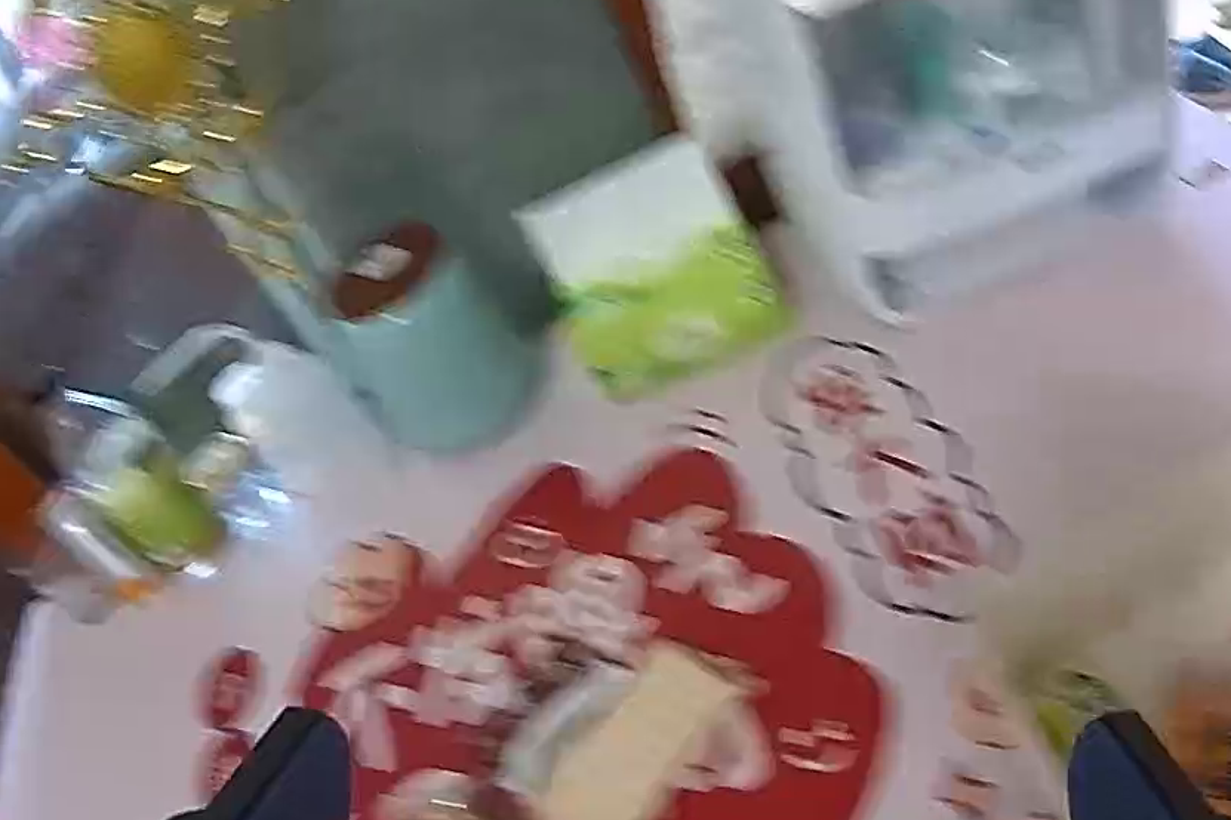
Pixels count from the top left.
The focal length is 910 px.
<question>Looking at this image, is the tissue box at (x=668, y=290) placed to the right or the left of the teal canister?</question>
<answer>right</answer>
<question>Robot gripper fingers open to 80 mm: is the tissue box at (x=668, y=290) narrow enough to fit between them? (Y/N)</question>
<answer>N</answer>
